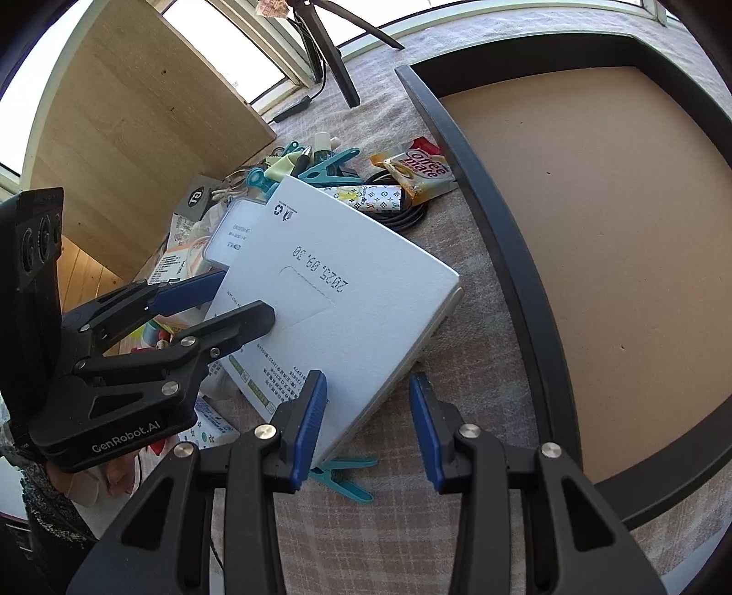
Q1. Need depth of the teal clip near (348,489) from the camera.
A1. Roughly 148 millimetres from the viewpoint.

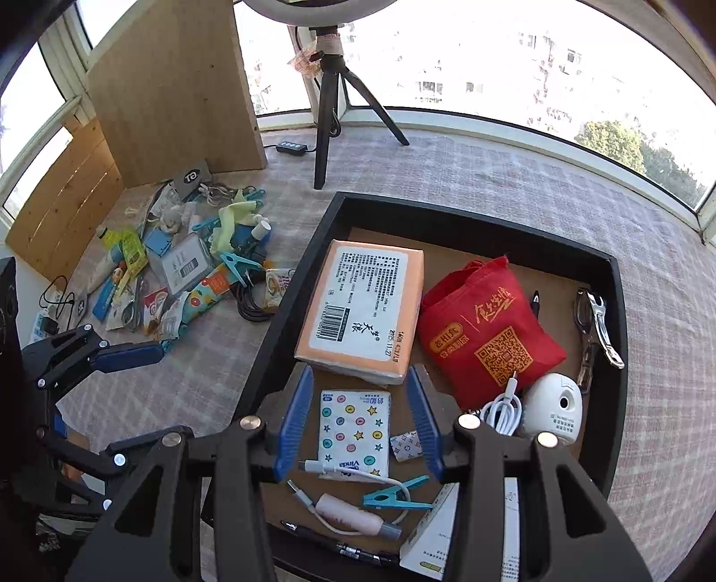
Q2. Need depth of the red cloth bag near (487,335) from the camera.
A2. Roughly 189 millimetres from the viewpoint.

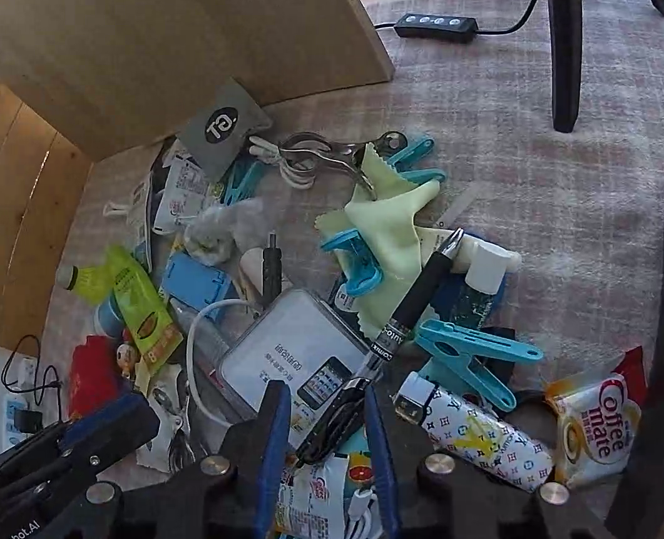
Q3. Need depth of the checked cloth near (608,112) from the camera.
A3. Roughly 173 millimetres from the viewpoint.

